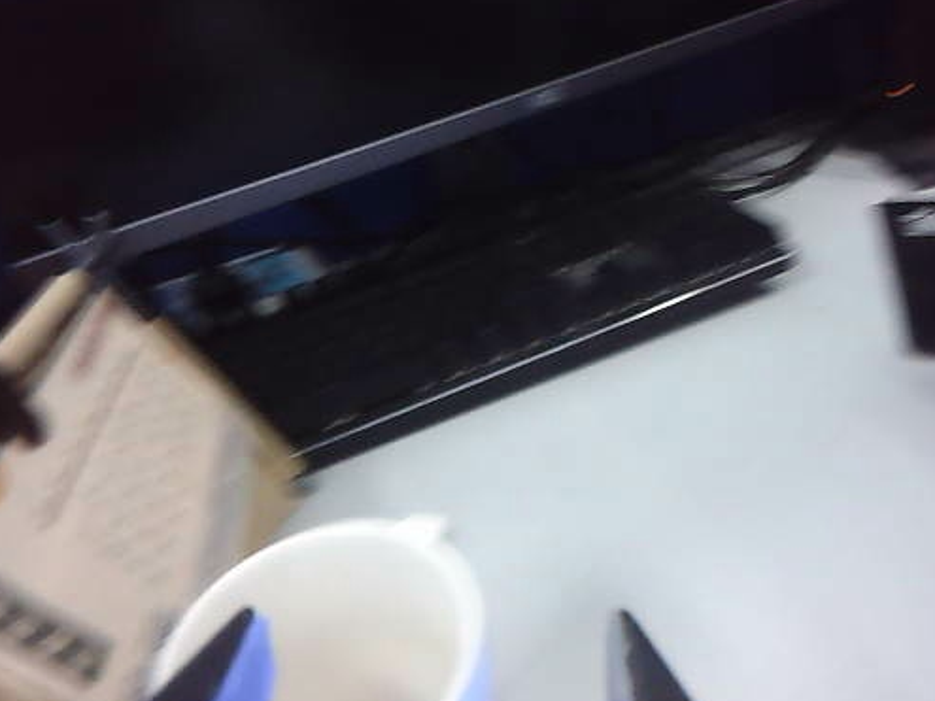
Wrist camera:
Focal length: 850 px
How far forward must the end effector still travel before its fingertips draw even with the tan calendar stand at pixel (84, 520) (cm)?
Roughly 15.9 centimeters.
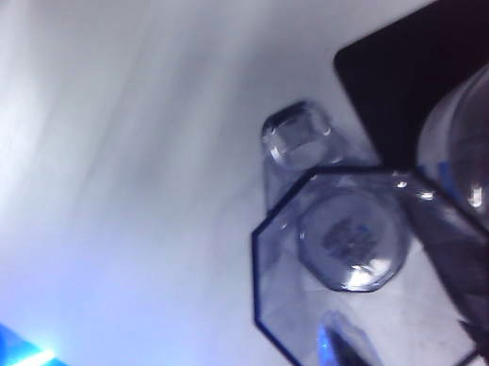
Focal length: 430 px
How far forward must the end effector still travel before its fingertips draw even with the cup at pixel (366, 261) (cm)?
Roughly 11.3 centimeters.
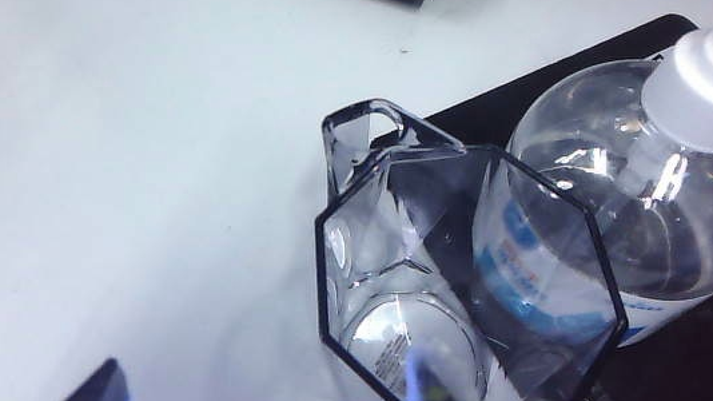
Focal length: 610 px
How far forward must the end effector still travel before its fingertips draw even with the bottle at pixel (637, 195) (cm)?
Roughly 8.7 centimeters.
